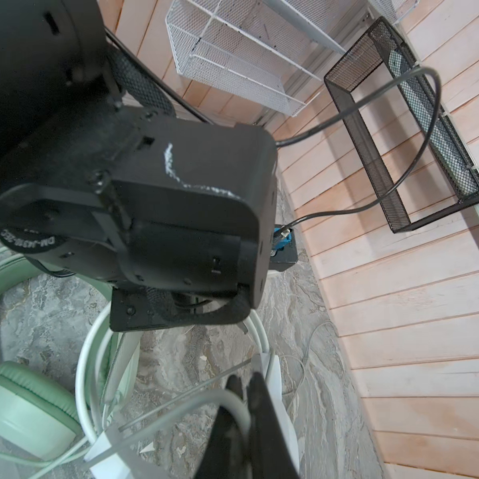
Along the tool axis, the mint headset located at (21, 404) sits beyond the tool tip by 3in.
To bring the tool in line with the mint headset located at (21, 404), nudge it left.
